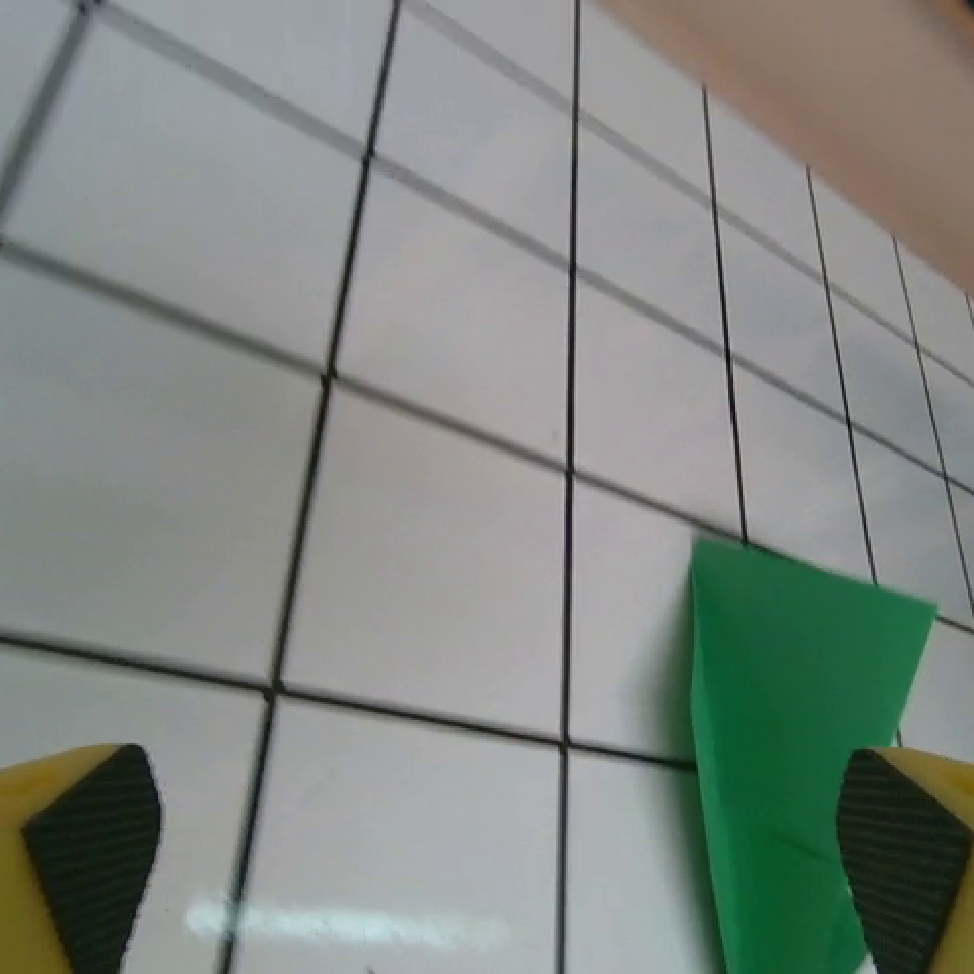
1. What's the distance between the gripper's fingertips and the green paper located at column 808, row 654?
About 22.4 cm
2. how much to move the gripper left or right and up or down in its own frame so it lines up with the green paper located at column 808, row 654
11.3 cm right, then 10.7 cm down
